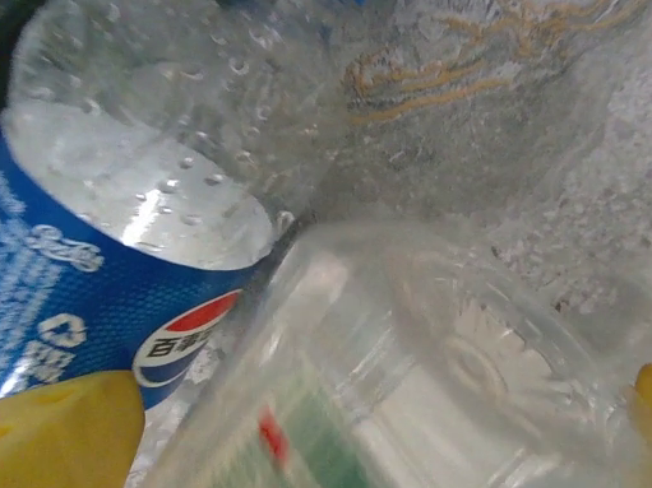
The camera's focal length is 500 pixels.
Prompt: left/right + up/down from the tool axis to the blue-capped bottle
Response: left: 3.6 cm; up: 4.9 cm

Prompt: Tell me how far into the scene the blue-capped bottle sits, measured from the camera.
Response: 8.3 cm

